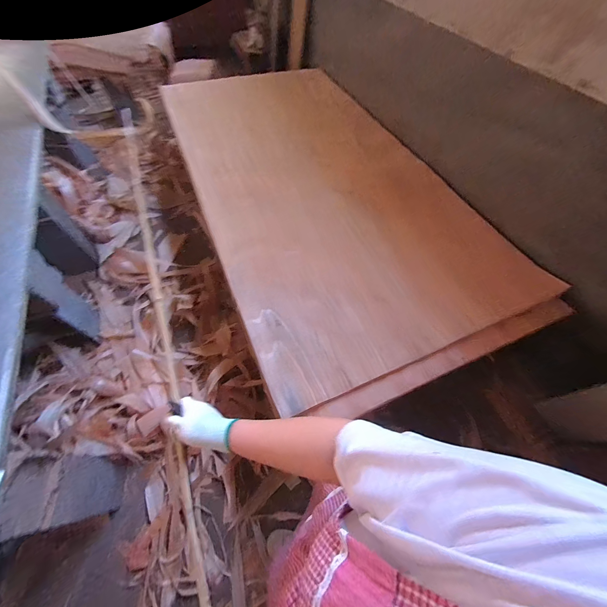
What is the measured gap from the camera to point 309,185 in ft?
5.059

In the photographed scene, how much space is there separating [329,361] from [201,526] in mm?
923

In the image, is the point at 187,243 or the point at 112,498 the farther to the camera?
the point at 187,243

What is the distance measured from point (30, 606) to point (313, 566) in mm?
1637

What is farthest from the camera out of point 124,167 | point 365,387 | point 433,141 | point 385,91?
point 124,167

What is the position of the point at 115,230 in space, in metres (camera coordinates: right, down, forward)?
(-1.478, -0.573, 2.079)

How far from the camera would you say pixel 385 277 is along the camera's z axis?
117.6 cm

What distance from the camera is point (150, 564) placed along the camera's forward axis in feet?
3.444

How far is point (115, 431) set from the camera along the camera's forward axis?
1.091 meters

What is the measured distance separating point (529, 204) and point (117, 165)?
2.804 meters

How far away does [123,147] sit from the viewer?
2.184 m

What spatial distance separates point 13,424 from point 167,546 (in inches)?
31.69

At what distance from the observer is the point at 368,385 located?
929 millimetres

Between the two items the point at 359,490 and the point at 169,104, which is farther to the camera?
the point at 169,104

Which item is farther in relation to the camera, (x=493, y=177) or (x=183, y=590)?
(x=493, y=177)

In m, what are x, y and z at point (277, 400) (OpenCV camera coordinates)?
(-0.085, 0.320, 0.870)

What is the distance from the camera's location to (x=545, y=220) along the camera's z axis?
117.7 cm

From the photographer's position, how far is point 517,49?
3.860 feet

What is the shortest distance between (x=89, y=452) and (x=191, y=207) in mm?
1762

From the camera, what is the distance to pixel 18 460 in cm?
76.4

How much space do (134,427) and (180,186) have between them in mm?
1951

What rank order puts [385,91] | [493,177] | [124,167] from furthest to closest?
[124,167]
[385,91]
[493,177]

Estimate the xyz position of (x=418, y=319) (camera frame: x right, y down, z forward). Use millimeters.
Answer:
(460, 65, 1057)
